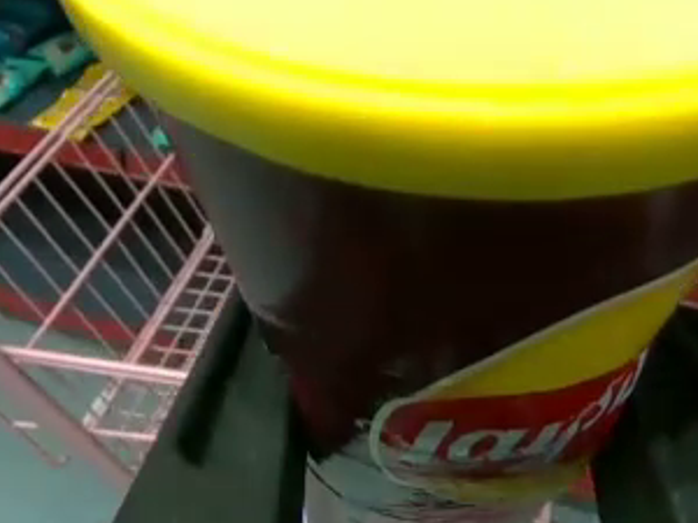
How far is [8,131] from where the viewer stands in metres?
1.198

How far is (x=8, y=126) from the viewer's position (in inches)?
46.95

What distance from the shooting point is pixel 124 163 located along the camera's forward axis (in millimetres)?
1108

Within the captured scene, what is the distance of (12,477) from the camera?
53.71 inches
